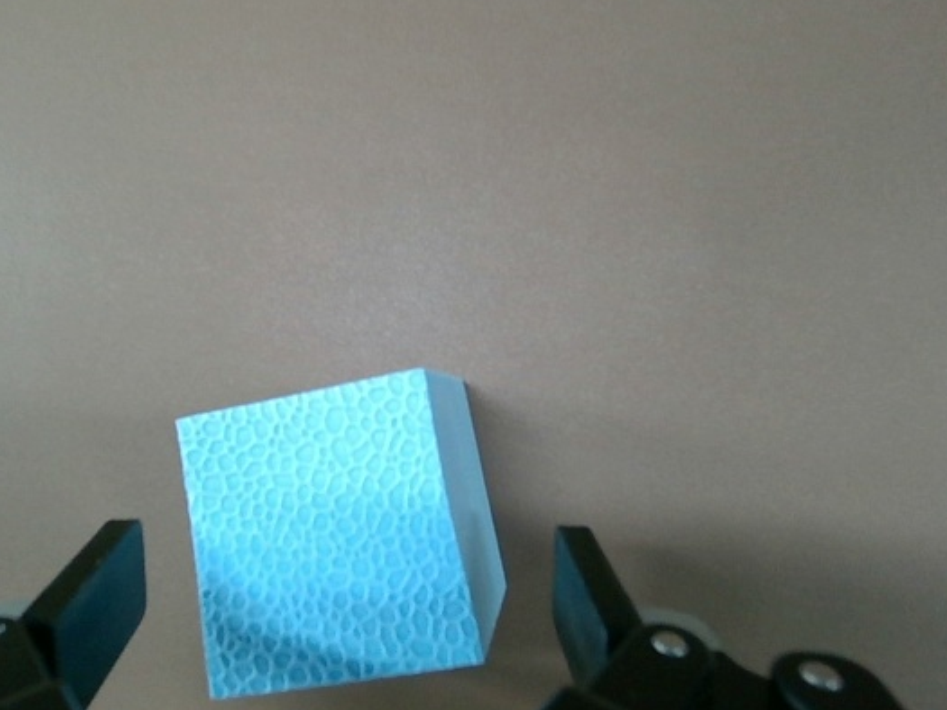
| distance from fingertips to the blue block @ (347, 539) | 2.0 centimetres |
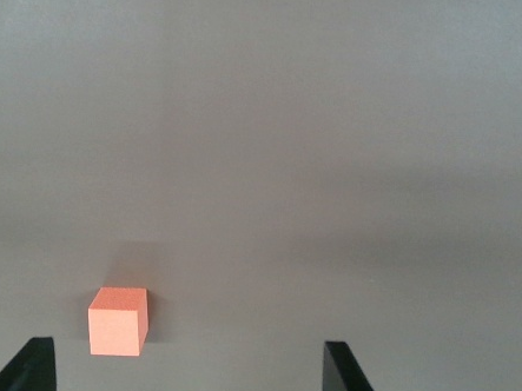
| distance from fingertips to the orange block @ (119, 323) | 42.3 centimetres |
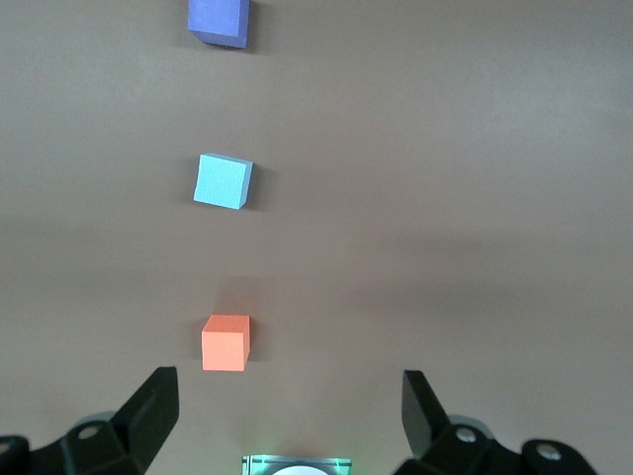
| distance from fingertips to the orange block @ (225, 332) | 42.7 centimetres |
